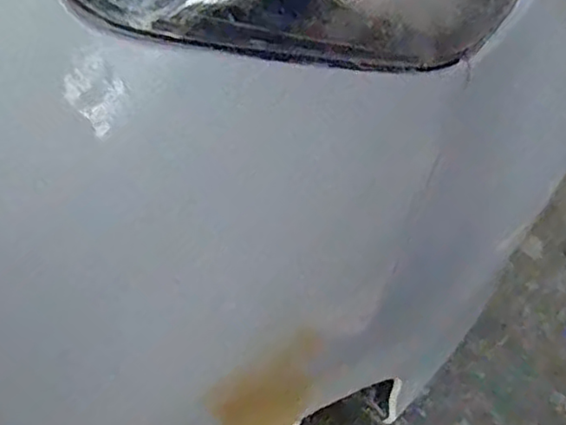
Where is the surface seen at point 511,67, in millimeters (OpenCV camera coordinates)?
(378, -240, 985)

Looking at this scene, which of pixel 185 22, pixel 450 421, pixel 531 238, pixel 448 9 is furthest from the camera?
pixel 531 238

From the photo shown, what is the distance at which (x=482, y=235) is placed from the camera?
90.1cm

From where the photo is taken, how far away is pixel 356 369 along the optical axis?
832 mm

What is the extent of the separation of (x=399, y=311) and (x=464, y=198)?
20.3 centimetres

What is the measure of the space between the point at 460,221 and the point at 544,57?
0.323 metres

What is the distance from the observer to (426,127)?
929 millimetres

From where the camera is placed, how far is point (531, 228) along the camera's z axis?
0.905 m

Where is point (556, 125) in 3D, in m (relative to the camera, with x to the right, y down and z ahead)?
(0.447, -0.140, 0.967)

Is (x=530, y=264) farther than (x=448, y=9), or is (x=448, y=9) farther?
(x=530, y=264)

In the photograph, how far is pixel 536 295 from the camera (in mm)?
862

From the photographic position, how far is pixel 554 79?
3.194 ft

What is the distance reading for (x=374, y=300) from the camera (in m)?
0.859

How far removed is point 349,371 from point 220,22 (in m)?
0.699

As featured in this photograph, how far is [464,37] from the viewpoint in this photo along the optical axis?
0.291 meters

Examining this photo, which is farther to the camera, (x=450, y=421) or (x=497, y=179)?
(x=497, y=179)

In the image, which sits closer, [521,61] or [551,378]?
[551,378]

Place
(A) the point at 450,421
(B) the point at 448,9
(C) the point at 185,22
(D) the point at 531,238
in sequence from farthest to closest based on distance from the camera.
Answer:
(D) the point at 531,238 → (A) the point at 450,421 → (B) the point at 448,9 → (C) the point at 185,22

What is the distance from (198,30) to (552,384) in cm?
78.5

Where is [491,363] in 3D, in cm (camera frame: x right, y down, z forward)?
(27.9, 20.2, 83.1)

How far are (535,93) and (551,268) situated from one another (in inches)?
11.68

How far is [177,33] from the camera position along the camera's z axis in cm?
18.0

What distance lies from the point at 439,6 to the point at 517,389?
0.677 metres
